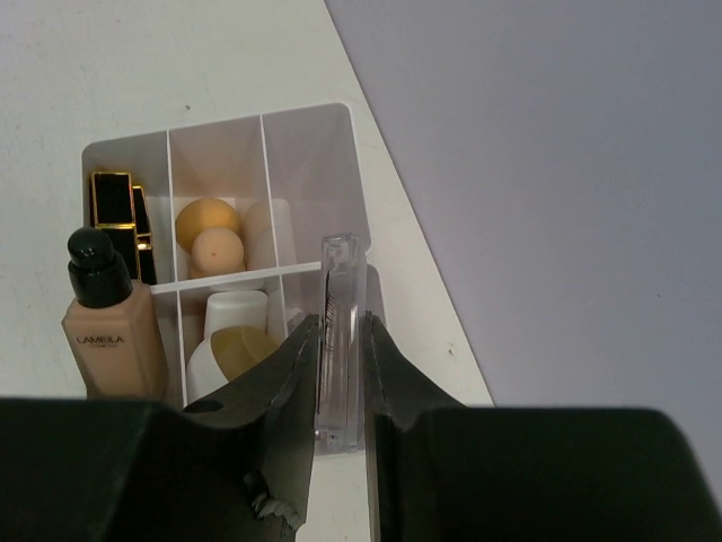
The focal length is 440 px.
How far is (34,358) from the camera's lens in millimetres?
277

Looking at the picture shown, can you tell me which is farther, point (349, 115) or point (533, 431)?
point (349, 115)

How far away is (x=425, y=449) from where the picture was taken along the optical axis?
0.032 m

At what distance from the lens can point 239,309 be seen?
9.58 inches

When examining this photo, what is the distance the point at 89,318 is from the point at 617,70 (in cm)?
29.4

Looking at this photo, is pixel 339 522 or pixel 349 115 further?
pixel 339 522

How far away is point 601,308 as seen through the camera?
285 millimetres

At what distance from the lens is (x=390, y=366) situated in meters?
0.099

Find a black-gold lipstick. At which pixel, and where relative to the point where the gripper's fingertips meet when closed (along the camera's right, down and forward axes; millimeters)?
(114,203), offset (-145, -62, 119)

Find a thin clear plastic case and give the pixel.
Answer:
(341, 265)

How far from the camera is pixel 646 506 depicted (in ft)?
0.096

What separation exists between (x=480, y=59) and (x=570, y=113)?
0.082 meters

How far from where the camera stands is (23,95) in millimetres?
314

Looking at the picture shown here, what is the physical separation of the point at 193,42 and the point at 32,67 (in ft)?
0.400

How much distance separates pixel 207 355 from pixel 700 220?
259 millimetres

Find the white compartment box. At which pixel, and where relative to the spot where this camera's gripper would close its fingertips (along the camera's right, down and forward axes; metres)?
(216, 127), offset (-0.079, -0.105, 0.109)

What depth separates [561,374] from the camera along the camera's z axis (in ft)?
1.081

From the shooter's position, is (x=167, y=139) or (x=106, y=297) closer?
(x=106, y=297)

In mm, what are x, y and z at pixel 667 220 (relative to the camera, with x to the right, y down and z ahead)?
(164, -30, 234)

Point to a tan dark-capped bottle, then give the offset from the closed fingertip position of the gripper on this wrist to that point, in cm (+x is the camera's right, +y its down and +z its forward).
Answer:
[107, 328], offset (-11.1, 0.7, 5.4)

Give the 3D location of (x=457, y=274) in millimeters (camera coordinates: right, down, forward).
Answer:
(86, -2, 397)
